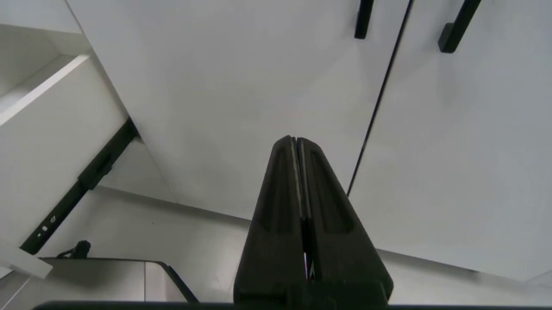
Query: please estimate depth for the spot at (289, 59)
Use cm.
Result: 33.7
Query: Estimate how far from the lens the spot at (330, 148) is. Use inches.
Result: 17.4
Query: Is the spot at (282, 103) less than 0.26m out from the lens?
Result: no
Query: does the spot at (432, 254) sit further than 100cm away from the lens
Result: no
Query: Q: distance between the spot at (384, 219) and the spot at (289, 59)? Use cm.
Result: 39.3
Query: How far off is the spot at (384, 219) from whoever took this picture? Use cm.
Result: 56.9
